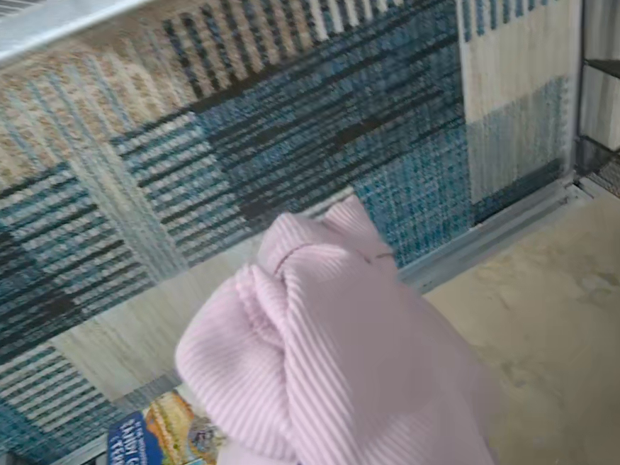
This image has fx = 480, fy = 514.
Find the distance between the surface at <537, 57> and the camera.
0.488 meters

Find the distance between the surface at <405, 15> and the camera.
0.413 meters

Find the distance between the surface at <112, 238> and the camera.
0.431 meters

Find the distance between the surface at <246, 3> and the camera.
0.362 meters

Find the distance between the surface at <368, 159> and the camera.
0.482 meters

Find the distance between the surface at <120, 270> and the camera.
0.452 meters

